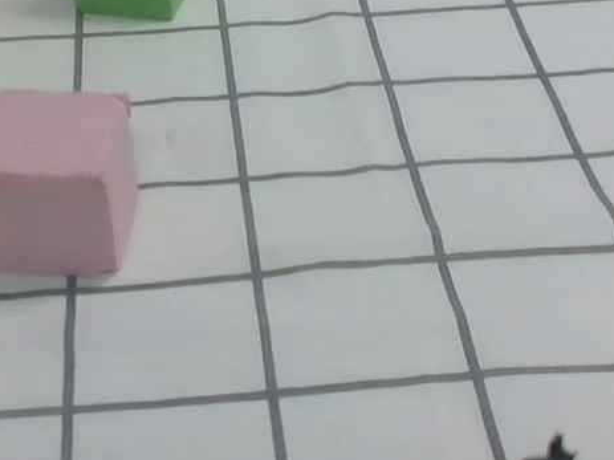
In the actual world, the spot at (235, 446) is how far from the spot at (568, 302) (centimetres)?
about 9.2 cm
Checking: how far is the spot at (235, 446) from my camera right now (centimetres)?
about 26.7 cm
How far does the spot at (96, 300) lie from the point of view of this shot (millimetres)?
about 301 mm
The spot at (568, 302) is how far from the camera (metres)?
about 0.301 m
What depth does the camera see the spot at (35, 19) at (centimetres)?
about 40.0 cm
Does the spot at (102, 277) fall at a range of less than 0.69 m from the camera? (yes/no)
yes
